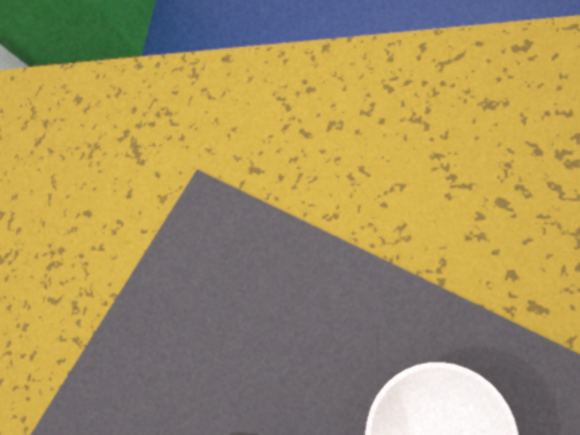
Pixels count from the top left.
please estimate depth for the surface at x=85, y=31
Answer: Approximately 173.7 centimeters.
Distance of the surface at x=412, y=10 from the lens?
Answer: Approximately 151.0 centimeters.
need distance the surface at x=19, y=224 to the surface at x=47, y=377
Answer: Approximately 17.1 centimeters.
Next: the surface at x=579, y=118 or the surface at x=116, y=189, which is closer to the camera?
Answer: The surface at x=579, y=118.
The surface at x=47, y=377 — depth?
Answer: Approximately 49.8 centimeters.
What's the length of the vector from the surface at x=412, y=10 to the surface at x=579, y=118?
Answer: Approximately 121.1 centimeters.
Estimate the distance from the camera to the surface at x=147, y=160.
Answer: Approximately 55.1 centimeters.
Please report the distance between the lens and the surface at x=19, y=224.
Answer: Approximately 57.9 centimeters.
